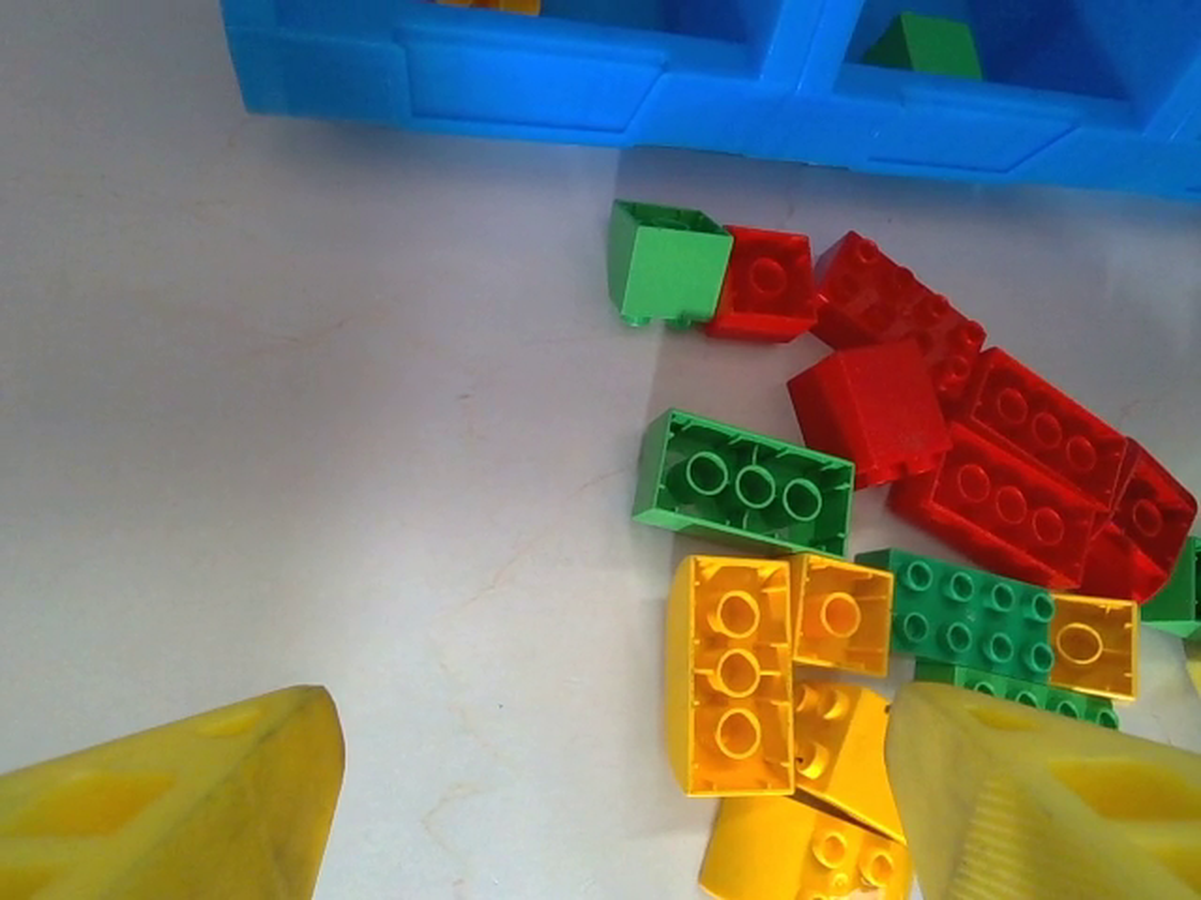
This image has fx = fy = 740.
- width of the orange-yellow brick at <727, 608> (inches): 1.4
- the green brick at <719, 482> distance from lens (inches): 8.6
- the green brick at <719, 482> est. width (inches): 1.3
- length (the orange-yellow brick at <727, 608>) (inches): 2.5
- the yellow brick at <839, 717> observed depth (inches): 8.1
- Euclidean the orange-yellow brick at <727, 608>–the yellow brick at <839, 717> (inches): 1.7
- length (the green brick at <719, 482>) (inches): 2.6
